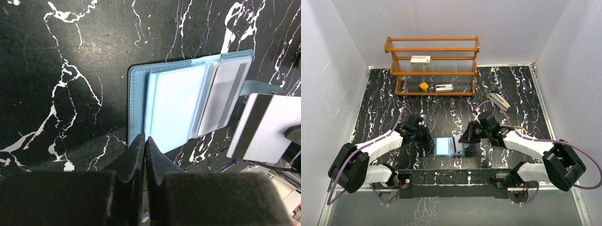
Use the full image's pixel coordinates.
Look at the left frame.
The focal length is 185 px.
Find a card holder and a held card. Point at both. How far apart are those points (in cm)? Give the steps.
Card holder: at (173, 108), depth ~ 17.4 cm
Held card: at (259, 127), depth ~ 17.5 cm
Gap across the image ~ 8.4 cm
Depth gap = 17.5 - 17.4 = 0.1 cm
Distance = sqrt(gap across the image**2 + depth gap**2) = sqrt(8.4**2 + 0.1**2) = 8.4 cm
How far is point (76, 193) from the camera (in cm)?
3.2
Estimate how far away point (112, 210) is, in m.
0.041
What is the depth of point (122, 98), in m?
0.144
